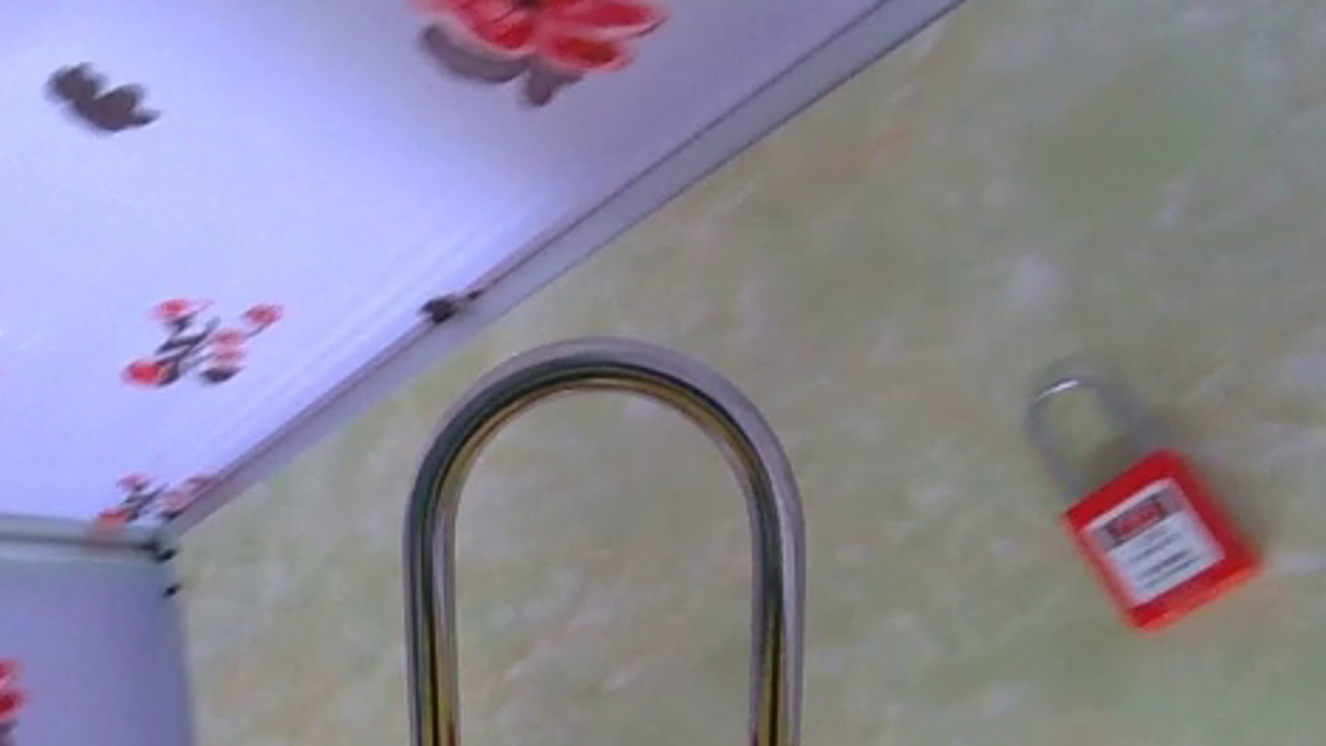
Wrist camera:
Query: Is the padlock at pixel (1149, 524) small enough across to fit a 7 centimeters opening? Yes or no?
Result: Yes
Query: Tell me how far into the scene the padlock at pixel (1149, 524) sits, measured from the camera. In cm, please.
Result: 34.2 centimeters
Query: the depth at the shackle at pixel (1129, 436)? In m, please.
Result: 0.367 meters
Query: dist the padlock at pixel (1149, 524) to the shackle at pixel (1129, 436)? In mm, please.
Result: 40 millimeters
